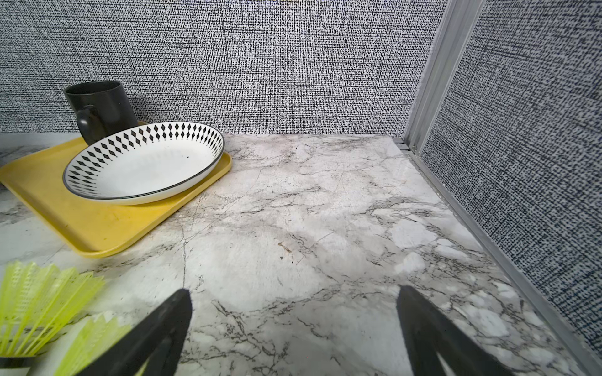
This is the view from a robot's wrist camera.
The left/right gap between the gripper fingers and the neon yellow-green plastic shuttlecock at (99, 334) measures 0.140 metres to the left.
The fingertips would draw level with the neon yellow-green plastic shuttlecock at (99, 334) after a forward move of 0.026 metres.
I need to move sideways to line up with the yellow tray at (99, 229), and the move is 0.236 metres to the left.
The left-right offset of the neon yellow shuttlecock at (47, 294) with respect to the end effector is 0.187 metres to the left.
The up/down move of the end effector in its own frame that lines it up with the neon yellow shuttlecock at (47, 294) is 0.054 metres down.
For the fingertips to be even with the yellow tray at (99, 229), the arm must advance 0.139 metres.
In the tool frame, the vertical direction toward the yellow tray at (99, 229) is down.
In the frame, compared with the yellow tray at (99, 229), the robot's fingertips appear lower.
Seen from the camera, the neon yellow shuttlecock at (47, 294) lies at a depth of 0.159 metres.
